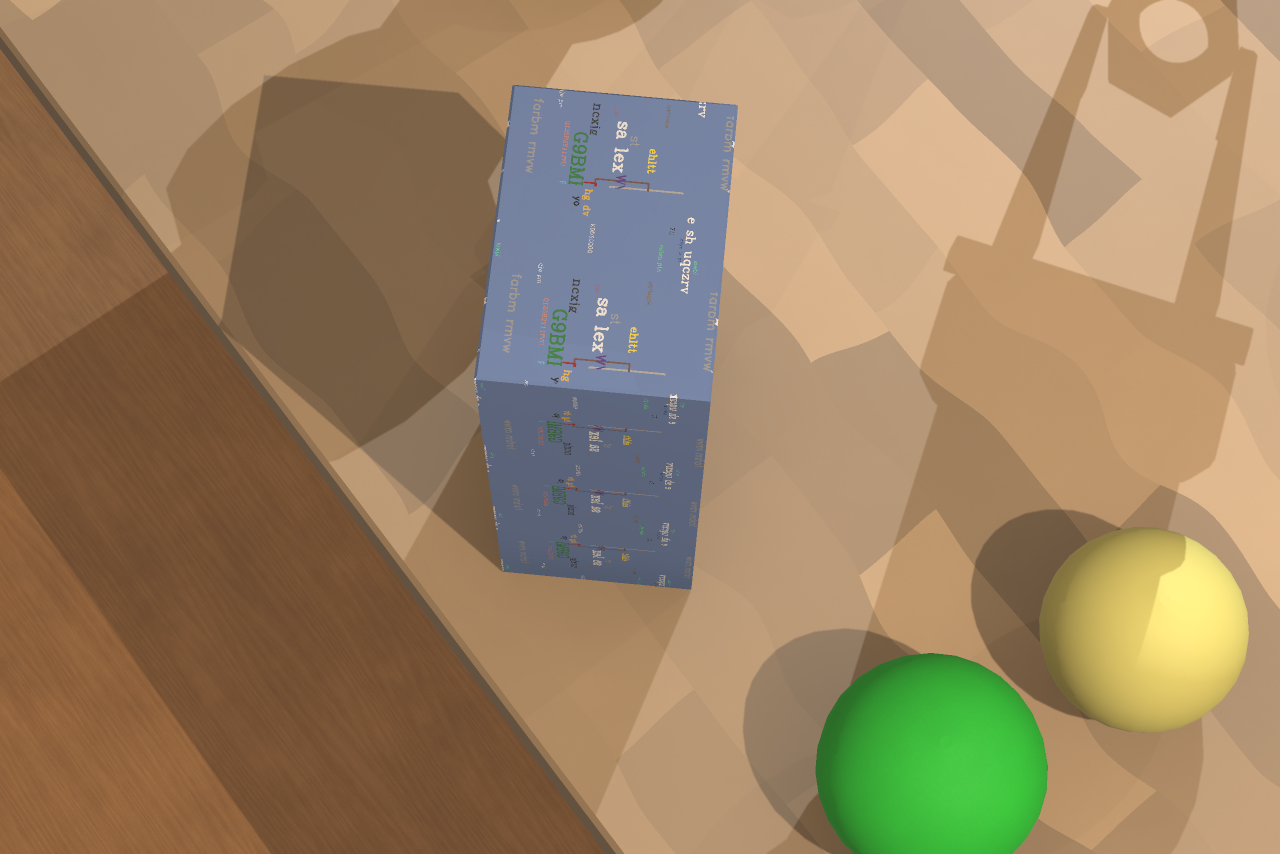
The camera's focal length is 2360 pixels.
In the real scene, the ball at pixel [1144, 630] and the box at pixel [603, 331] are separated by 20.9 cm, point to point.
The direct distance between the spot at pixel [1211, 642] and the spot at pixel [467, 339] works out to 27.8 cm.
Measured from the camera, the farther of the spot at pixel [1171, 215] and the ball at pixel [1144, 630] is the spot at pixel [1171, 215].
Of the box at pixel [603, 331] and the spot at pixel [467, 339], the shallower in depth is the box at pixel [603, 331].
